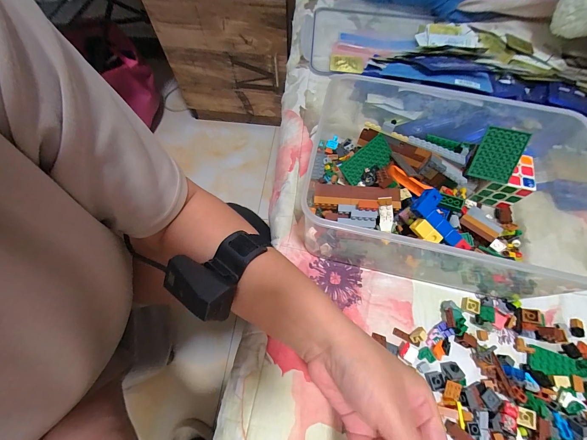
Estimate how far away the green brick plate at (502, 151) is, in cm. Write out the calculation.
Opposite edges: (510, 129), (484, 180)
Real size ≈ 7.3 cm
Apparent size = √((510 - 484)² + (180 - 129)²) = 57 px
Focal length ≈ 270 px
Distance from the camera = focal length · real size / apparent size = 270 · 7.3 / 57 = 34.6 cm
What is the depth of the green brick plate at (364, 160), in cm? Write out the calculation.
Opposite edges: (345, 179), (388, 144)
Real size ≈ 7.9 cm
Apparent size = √((388 - 345)² + (179 - 144)²) = 55 px
Distance from the camera = focal length · real size / apparent size = 270 · 7.9 / 55 = 38.8 cm
